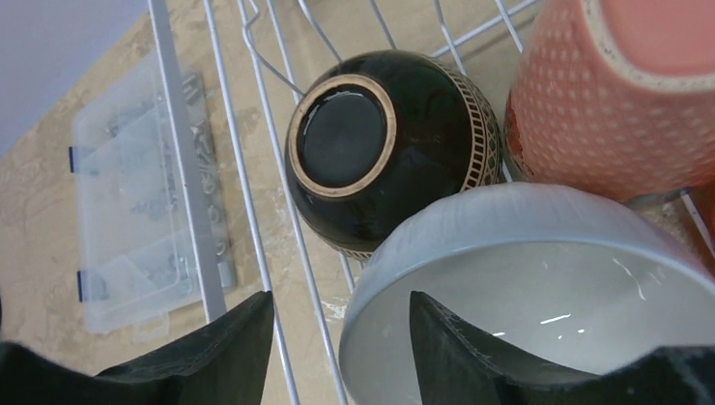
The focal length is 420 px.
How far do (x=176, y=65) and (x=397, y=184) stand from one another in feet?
0.421

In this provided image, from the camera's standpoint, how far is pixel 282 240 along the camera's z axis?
297mm

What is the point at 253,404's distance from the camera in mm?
120

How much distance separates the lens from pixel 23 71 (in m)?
0.455

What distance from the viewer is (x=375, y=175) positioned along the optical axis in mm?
168

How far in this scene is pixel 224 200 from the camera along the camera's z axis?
0.329 metres

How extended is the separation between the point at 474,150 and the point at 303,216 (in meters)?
0.085

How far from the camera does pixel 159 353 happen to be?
85 mm

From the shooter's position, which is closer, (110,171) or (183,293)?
(183,293)

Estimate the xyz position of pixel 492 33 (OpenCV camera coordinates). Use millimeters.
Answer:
(76, -96, 239)

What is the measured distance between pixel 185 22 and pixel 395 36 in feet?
0.726

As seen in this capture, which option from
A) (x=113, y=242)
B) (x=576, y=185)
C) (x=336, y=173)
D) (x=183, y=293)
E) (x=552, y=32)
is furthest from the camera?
(x=113, y=242)

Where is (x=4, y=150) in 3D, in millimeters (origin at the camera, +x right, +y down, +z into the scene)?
(-485, -72, 552)

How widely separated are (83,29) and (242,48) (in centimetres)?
22.3

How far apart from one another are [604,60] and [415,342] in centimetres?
9.7

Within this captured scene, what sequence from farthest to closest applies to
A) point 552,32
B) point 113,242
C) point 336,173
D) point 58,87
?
1. point 58,87
2. point 113,242
3. point 336,173
4. point 552,32

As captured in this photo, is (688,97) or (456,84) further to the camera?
(456,84)

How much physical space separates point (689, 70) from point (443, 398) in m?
0.091

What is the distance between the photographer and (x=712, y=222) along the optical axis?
157mm

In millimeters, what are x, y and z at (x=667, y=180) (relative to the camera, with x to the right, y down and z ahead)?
(92, -7, 127)

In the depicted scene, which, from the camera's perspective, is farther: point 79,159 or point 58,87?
point 58,87

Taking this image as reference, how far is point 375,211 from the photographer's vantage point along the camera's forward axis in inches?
6.97

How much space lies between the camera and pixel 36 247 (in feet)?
1.557
